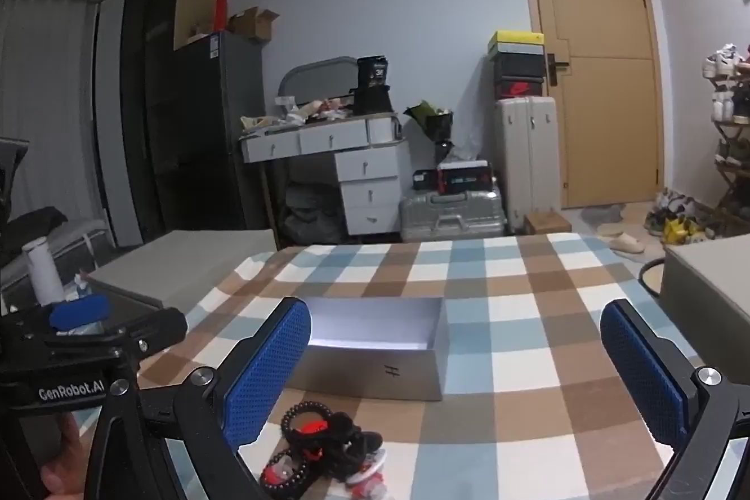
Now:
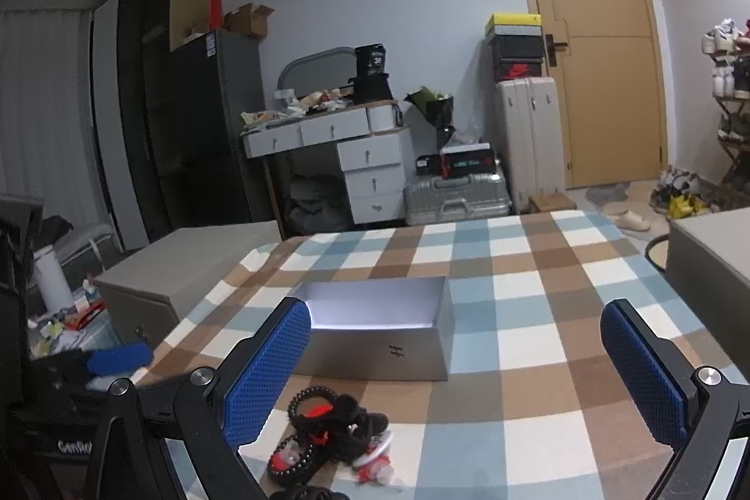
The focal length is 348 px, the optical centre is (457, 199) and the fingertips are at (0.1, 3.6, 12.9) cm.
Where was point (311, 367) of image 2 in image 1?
[305, 382]
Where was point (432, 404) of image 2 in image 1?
[425, 424]
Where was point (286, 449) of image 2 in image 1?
[279, 463]
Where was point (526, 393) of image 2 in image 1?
[519, 416]
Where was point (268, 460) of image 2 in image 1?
[261, 474]
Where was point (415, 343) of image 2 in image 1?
[410, 364]
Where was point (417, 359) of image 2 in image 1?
[412, 379]
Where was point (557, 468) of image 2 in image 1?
[549, 490]
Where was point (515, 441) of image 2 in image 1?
[508, 462]
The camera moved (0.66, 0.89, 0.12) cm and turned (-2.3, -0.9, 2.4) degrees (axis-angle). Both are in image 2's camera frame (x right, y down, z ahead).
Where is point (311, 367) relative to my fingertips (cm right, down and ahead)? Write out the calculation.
Match in image 1: (305, 382)
Lens distortion: too large to triangulate
Depth ~ 30.3 cm
Right of the camera ~ -14.9 cm
Down from the camera ~ 17.1 cm
Offset = (right, down, depth) - fingertips = (-14.9, 17.1, 30.3) - (0.1, 3.6, 12.9) = (-15.0, 13.5, 17.4) cm
If I closed now, would that point be between the fingertips? no
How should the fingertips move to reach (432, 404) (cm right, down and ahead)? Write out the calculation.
Match in image 1: (425, 424)
Lens distortion: too large to triangulate
Depth ~ 26.7 cm
Right of the camera ~ -2.2 cm
Down from the camera ~ 18.0 cm
Offset = (right, down, depth) - fingertips = (-2.2, 18.0, 26.7) - (0.1, 3.6, 12.9) = (-2.3, 14.4, 13.8) cm
If I closed now, would that point be between the fingertips? no
